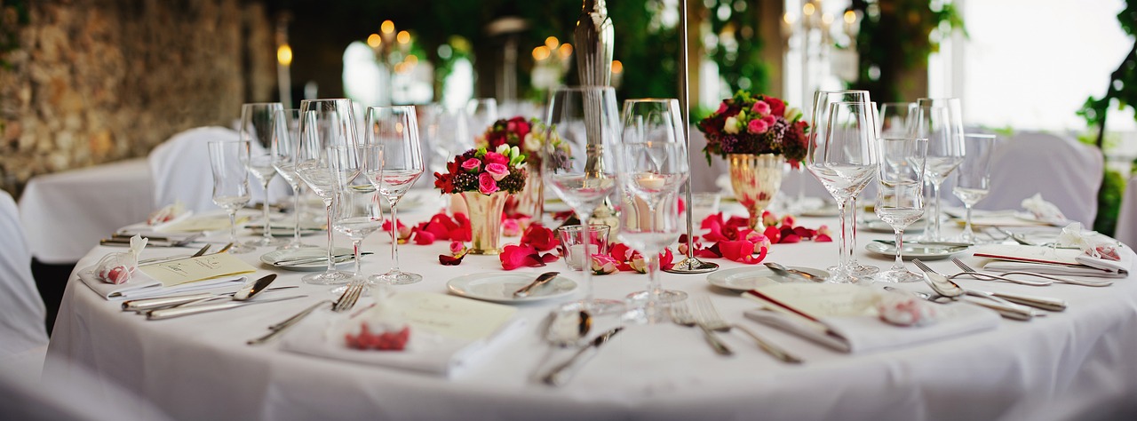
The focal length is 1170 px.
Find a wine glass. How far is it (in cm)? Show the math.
Pixel: (583, 162)
Endpoints: (577, 87), (593, 314)
Size in the image = √((593 - 577)² + (314 - 87)²) = 228 px
Actual size ≈ 23.8 cm
Depth = focal length · actual size / size in the image = 1170 · 23.8 / 228 = 122.1 cm
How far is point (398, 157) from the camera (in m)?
1.389
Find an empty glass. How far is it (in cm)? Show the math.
Pixel: (901, 195)
Endpoints: (897, 281), (902, 138)
Size in the image = √((902 - 897)² + (281 - 138)²) = 143 px
Actual size ≈ 17.4 cm
Depth = focal length · actual size / size in the image = 1170 · 17.4 / 143 = 142.4 cm
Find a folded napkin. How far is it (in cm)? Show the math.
Pixel: (859, 318)
Endpoints: (747, 311), (995, 327)
Size in the image = √((995 - 747)² + (327 - 311)²) = 249 px
Actual size ≈ 23.7 cm
Depth = focal length · actual size / size in the image = 1170 · 23.7 / 249 = 111.4 cm
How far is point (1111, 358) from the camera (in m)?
1.200
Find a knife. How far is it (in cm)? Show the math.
Pixel: (208, 307)
Endpoints: (146, 316), (306, 296)
Size in the image = √((306 - 146)² + (316 - 296)²) = 161 px
Actual size ≈ 16.6 cm
Depth = focal length · actual size / size in the image = 1170 · 16.6 / 161 = 120.6 cm
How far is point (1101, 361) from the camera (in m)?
1.195
